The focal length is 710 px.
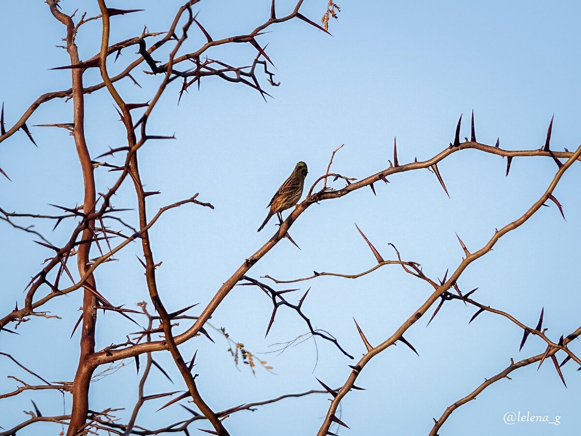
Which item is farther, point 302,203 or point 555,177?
point 302,203

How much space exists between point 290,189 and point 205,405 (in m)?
5.88

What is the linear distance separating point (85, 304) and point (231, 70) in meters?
1.77

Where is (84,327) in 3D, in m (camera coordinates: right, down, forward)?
(-1.30, 0.70, 4.52)

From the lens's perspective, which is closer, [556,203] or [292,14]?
[556,203]

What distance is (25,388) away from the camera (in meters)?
4.53

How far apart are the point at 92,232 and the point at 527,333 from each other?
2283mm

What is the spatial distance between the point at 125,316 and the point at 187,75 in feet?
4.52

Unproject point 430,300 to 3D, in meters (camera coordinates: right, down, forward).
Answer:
(0.72, 0.42, 3.67)

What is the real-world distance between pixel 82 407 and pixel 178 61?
229 cm

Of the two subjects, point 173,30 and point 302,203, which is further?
point 302,203

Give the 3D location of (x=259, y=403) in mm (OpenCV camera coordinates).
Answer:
(-164, 993, 3811)

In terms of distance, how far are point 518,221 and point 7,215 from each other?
2755 mm

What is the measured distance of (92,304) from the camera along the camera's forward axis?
14.9ft

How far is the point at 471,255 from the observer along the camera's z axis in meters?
3.63

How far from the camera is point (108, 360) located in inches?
165

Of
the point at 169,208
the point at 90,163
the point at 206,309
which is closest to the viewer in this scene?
the point at 169,208

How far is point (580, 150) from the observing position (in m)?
3.48

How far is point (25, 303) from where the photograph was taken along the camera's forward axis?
13.2ft

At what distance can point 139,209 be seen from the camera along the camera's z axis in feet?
9.63

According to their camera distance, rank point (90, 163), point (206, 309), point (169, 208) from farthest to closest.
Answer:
point (90, 163) → point (206, 309) → point (169, 208)

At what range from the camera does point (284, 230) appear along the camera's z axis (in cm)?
452

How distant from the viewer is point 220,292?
13.1ft
